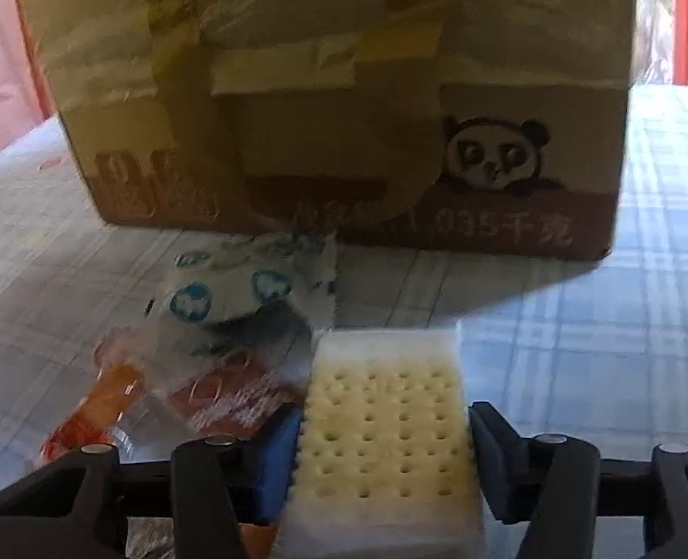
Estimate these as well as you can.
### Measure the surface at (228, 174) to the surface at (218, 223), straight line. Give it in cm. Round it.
approx. 4 centimetres

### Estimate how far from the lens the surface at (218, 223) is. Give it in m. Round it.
approx. 0.29 metres

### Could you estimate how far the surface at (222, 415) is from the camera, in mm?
approx. 190 millimetres

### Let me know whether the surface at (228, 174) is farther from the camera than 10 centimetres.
yes

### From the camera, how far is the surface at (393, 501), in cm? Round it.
approx. 11 centimetres

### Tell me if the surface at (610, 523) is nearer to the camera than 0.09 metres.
no

